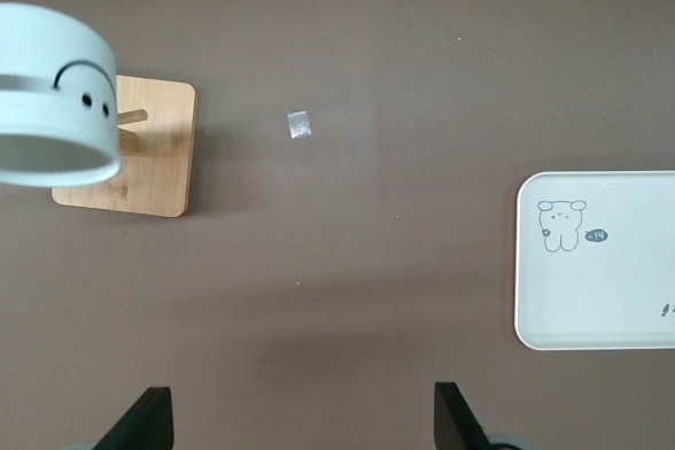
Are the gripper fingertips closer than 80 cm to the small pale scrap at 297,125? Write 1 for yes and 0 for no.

1

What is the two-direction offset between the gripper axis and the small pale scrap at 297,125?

3.5 cm left, 15.1 cm up

